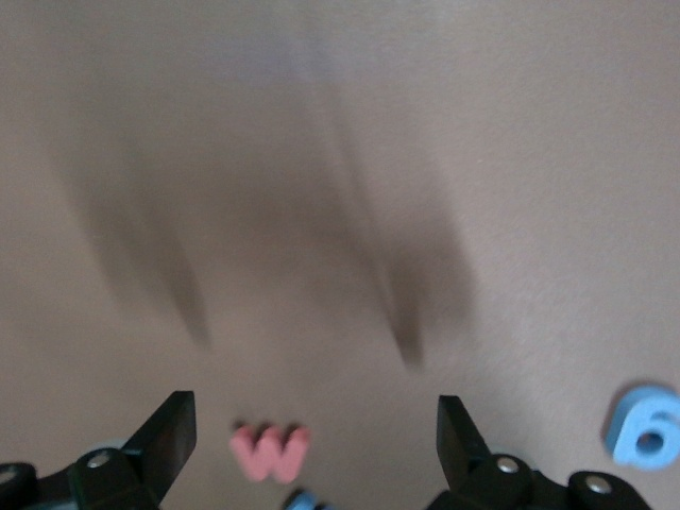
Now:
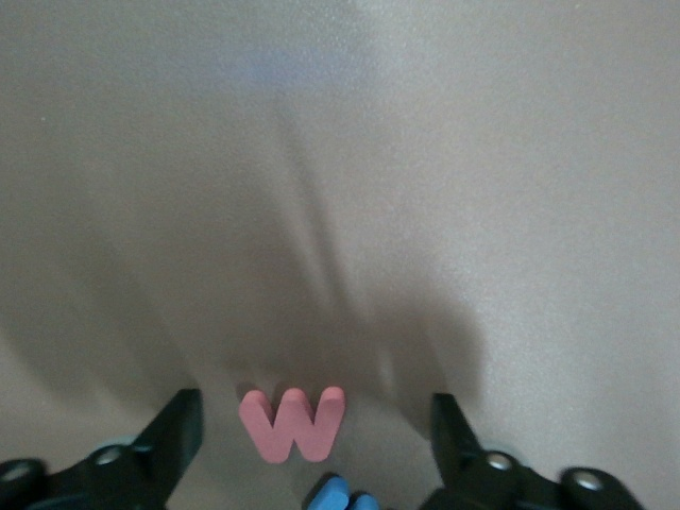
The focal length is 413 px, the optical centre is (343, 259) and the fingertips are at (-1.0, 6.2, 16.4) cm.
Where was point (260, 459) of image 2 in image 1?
[243, 479]
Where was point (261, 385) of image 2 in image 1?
[249, 421]
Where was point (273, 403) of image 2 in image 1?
[256, 437]
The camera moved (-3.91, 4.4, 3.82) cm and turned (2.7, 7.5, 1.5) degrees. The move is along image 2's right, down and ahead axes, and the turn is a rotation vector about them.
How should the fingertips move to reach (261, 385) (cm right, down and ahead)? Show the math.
Match in image 1: (249, 421)
Lens distortion: small
Without the rotation = (249, 421) rotated by (-2.7, -7.5, -1.5) degrees = (192, 454)
Disparity in x = 192 - 261 = -69 px
Pixels from centre = 192 - 343 = -151 px
Depth = (focal length * move right - pixels from centre * move ahead) / disparity = (413 * (-3.91) - (-151) * 3.82) / (-69) = (-1614.83 - (-576.82)) / (-69) = -1038.01 / (-69) = 15.0 cm
Right of the camera = (x - centre x) * depth / focal length = (261 - 343) * 15.0 / 413 = -3.0 cm
Down from the camera = (y - centre y) * depth / focal length = (385 - 259) * 15.0 / 413 = 4.6 cm
Offset = (right, down, depth) - fingertips = (-3.0, 4.6, 15.0) - (-1.0, 6.2, 16.4) = (-2.0, -1.6, -1.4) cm
Between the fingers? no
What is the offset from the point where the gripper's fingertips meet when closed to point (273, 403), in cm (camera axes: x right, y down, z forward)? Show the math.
Match in image 1: (256, 437)
Lens distortion: small
Without the rotation = (256, 437) rotated by (-2.7, -7.5, -1.5) degrees = (200, 471)
Disparity in x = 200 - 273 = -73 px
Pixels from centre = 200 - 343 = -143 px
Depth = (focal length * move right - pixels from centre * move ahead) / disparity = (413 * (-3.91) - (-143) * 3.82) / (-73) = (-1614.83 - (-546.26)) / (-73) = -1068.57 / (-73) = 14.6 cm
Right of the camera = (x - centre x) * depth / focal length = (273 - 343) * 14.6 / 413 = -2.5 cm
Down from the camera = (y - centre y) * depth / focal length = (403 - 259) * 14.6 / 413 = 5.1 cm
Offset = (right, down, depth) - fingertips = (-2.5, 5.1, 14.6) - (-1.0, 6.2, 16.4) = (-1.5, -1.1, -1.8) cm
Between the fingers? maybe
